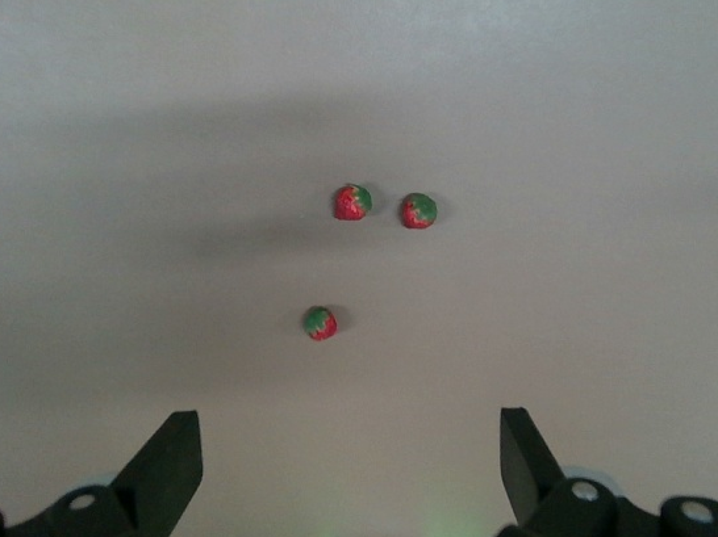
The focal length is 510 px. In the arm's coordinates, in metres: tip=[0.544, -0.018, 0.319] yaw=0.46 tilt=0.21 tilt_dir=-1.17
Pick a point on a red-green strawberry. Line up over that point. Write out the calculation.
Red-green strawberry: at (417, 206)
Going straight down, the gripper lands at: (374, 180)
Error right in the picture ≈ 0.040 m
Error up in the picture ≈ -0.020 m
Picture right, in the arm's axes = (cos(yaw), sin(yaw)) = (cos(0.46), sin(0.46)) = (0.896, 0.444)
Picture up, in the arm's axes = (-sin(yaw), cos(yaw)) = (-0.444, 0.896)
Move = error right * picture right + error up * picture up = 0.040 * (0.896, 0.444) + (-0.020) * (-0.444, 0.896) = (0.045, 0.000) m
New position = tip + move = (0.544, -0.018) + (0.045, 0.000) = (0.589, -0.018) m
Length of the move = sqrt(0.045^2 + 0.000^2) = 0.045 m
Lined up to begin with (within 0.02 m)? 0.045 >= 0.02, so no
